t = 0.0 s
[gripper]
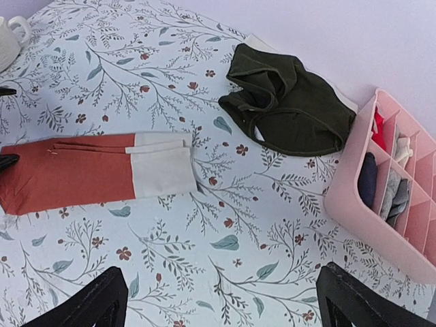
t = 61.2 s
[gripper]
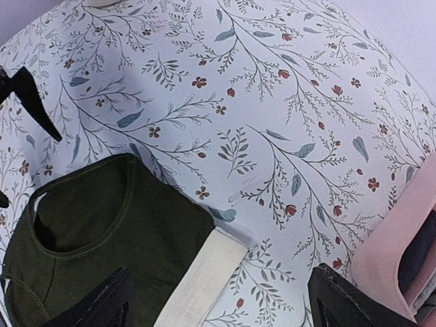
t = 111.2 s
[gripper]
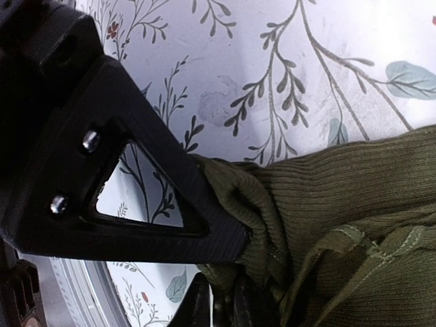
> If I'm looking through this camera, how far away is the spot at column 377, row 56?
7 cm
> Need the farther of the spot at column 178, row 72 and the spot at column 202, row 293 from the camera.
the spot at column 178, row 72
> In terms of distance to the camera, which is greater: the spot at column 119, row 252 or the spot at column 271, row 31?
the spot at column 271, row 31
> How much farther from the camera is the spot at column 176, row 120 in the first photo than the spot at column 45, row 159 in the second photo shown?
9 cm
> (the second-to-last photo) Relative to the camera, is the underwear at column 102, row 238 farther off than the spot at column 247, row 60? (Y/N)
N
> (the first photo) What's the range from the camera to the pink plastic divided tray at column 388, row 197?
27 cm
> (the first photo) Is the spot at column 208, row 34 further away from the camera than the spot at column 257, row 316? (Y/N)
Y
